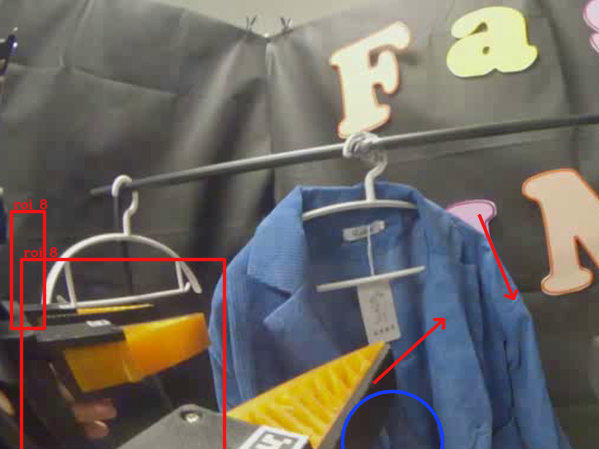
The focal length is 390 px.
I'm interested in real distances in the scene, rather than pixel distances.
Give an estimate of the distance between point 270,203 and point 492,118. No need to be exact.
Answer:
638 mm
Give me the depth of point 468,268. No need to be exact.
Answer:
456 mm
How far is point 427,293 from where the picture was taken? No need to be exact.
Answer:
437 mm
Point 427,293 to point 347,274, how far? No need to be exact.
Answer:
105 mm
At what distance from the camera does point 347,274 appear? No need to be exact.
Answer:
423 mm
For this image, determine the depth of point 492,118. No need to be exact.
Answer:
750 mm
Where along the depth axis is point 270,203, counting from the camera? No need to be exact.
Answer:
1061 mm
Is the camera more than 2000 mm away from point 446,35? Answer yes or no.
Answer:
no
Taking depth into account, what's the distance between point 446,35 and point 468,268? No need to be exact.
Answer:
767 mm
